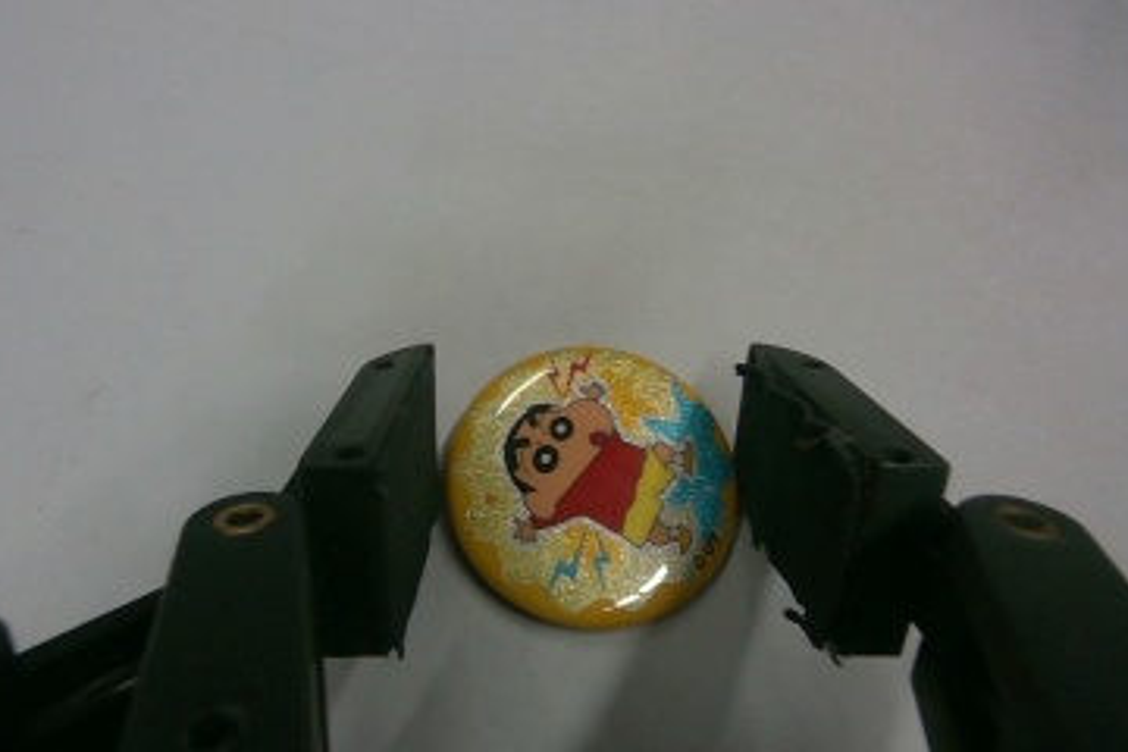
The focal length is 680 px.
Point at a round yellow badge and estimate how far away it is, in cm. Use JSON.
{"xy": [593, 540], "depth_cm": 9.9}
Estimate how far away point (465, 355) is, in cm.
12.0
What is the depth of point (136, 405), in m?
0.116
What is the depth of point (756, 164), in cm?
14.1
